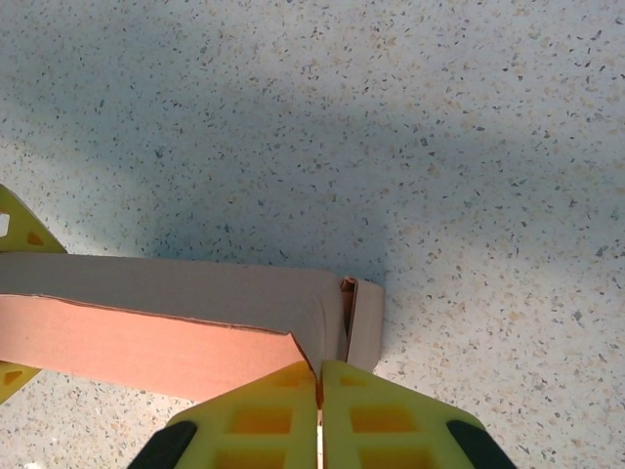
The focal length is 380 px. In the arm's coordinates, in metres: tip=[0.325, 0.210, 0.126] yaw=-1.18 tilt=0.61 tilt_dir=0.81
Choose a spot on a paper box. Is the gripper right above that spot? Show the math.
Paper box: pixel (187, 329)
Spot straight below the gripper: (371, 329)
Error right in the picture ≈ -0.037 m
Error up in the picture ≈ 0.012 m
Picture right, in the arm's axes = (cos(yaw), sin(yaw)) = (cos(-1.18), sin(-1.18)) = (0.381, -0.925)
Picture up, in the arm's axes = (-sin(yaw), cos(yaw)) = (0.925, 0.381)
Move = error right × picture right + error up × picture up = -0.037 × (0.381, -0.925) + 0.012 × (0.925, 0.381) = (-0.003, 0.039) m
Goal = tip + move = (0.325, 0.210) + (-0.003, 0.039) = (0.322, 0.249) m
Length of the move = √((-0.003)² + 0.039²) = 0.039 m
Lined up (within 0.02 m)? 0.039 ≥ 0.02, so no
